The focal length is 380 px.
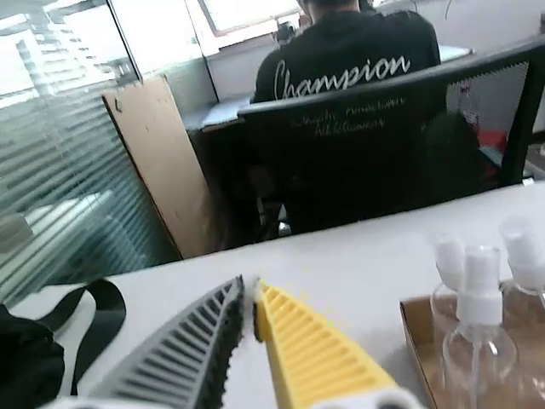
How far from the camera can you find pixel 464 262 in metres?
0.233

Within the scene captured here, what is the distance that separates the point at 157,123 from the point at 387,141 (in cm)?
83.2

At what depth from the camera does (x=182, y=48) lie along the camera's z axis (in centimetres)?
171.3

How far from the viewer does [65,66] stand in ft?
3.303

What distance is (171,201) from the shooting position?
3.956 ft

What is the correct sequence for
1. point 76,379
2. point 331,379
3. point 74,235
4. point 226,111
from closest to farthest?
point 331,379
point 76,379
point 74,235
point 226,111

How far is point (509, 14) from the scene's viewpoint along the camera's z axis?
1.823 m

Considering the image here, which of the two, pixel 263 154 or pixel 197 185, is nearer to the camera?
pixel 263 154

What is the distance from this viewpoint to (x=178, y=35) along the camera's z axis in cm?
169.1

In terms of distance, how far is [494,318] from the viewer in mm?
221

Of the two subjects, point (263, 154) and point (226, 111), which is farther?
point (226, 111)

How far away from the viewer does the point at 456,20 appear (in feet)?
6.081

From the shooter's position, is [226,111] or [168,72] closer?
[168,72]

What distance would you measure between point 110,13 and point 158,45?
27.4 centimetres

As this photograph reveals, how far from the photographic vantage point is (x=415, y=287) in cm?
41.7

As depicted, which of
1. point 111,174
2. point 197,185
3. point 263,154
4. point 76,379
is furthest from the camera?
point 197,185

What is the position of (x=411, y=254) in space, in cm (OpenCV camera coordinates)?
(16.8, 6.1, 46.6)

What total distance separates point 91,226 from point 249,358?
0.759m

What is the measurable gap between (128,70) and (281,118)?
0.857 metres

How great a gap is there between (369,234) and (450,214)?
0.358 ft

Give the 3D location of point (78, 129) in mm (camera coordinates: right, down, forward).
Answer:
(-512, -195, 1016)

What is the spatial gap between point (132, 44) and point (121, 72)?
4.13 inches

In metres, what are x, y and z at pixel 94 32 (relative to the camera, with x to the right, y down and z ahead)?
(-0.533, -0.509, 1.147)
